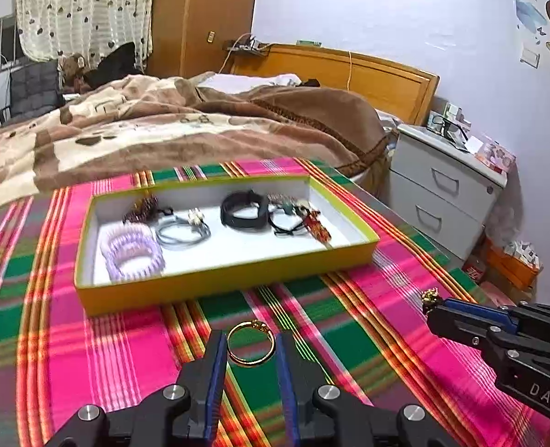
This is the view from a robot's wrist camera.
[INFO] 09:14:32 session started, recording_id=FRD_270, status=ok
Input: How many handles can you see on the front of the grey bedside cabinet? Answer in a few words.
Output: Two handles
Input: Can you tell how much farther the camera is from the spot at pixel (x=366, y=156) than from the spot at pixel (x=125, y=266)? No need to be exact.
Output: 24in
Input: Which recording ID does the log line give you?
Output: The recording ID is FRD_270.
Input: How far from the camera would you say the plaid cloth @ (x=72, y=357) is? No need to be exact.
Output: 6in
Input: How much deeper does the brown blanket @ (x=164, y=127) sit in the image than the yellow-rimmed white tray @ (x=226, y=281)? No need to be exact.
Output: 23in
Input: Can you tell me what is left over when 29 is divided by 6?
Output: The remainder is 5, since 6 times 4 is 24.
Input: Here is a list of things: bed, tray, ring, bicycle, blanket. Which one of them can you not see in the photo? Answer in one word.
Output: Bicycle
Input: If I'm looking through this camera, how far away is the spot at pixel (x=239, y=352)? No need to be exact.
Output: 7in
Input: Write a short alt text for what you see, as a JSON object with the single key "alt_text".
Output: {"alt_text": "Black gripper jaws at a gold-coloured ring in front of a tray of accessories on a plaid cloth, with a bed behind"}
